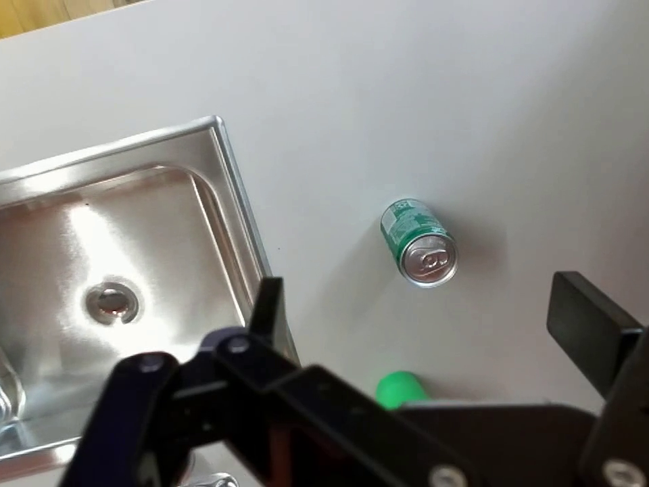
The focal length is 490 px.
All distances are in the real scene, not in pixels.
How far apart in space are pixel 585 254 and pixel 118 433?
587mm

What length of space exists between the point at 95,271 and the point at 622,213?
63.8cm

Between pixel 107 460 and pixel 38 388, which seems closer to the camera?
pixel 107 460

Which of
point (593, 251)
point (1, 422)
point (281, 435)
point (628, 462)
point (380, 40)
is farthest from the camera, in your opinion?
point (1, 422)

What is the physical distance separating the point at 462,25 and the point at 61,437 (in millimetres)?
682

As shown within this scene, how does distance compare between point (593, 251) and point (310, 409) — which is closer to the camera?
point (310, 409)

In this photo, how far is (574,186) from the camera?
534mm

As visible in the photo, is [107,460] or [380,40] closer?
[107,460]

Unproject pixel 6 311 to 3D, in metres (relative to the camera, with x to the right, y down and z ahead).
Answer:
(-0.421, 0.090, 0.653)

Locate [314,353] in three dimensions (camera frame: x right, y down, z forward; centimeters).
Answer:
(-1.3, 13.2, 59.5)

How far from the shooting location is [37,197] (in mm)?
500

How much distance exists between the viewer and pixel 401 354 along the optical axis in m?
0.603

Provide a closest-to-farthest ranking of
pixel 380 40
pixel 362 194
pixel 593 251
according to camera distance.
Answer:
pixel 380 40 → pixel 362 194 → pixel 593 251

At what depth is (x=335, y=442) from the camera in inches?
3.08

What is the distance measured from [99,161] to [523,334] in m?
0.518

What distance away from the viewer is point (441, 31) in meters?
0.466

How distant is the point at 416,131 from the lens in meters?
0.501

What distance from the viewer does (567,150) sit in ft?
1.701

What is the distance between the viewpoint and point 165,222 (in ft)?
2.002

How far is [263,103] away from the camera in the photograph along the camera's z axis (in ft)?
1.580

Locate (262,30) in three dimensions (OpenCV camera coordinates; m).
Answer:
(-0.058, -0.198, 0.456)

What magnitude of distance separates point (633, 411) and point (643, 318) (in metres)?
0.627

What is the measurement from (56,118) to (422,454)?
1.671 feet
